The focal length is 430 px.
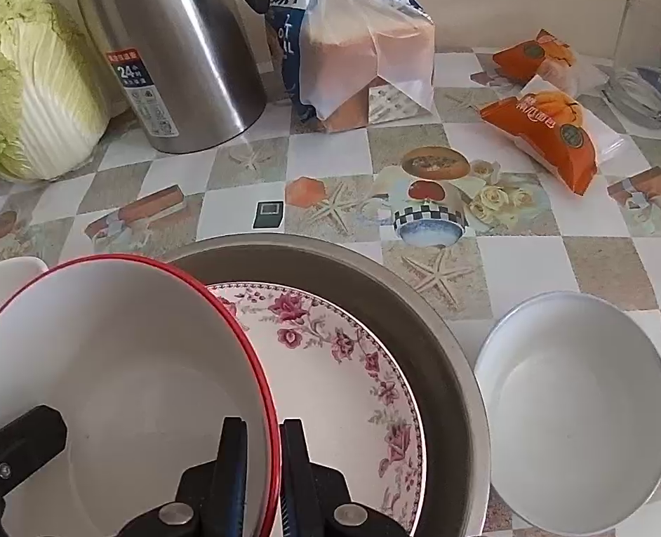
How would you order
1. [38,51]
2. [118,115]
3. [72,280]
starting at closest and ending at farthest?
1. [72,280]
2. [38,51]
3. [118,115]

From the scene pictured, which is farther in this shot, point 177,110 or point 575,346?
point 177,110

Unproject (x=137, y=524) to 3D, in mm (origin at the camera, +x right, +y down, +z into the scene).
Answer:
(-34, 47, 63)

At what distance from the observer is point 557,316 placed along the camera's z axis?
7.70 inches

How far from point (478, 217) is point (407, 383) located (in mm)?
161

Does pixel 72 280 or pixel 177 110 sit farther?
pixel 177 110

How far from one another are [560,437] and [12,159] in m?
0.479

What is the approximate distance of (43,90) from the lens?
0.951 ft

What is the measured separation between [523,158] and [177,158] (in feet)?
0.979

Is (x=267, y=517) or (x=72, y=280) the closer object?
(x=267, y=517)

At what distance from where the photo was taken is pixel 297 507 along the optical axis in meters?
0.076

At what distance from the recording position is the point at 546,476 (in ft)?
0.621

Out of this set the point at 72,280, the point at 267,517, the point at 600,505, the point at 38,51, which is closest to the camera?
the point at 267,517

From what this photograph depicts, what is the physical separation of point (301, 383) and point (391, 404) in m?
0.049

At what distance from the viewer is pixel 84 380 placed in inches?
5.56

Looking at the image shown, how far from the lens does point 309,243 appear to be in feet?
0.720

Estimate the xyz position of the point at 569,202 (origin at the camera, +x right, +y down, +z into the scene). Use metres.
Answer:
(0.183, -0.054, 0.290)

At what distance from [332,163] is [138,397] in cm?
24.0

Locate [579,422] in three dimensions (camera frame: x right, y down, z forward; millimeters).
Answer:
(138, 76, 194)

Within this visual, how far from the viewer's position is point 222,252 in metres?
0.225

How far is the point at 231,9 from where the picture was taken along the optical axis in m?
0.306

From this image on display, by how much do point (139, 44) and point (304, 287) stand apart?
0.772 ft

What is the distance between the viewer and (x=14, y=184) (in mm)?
396
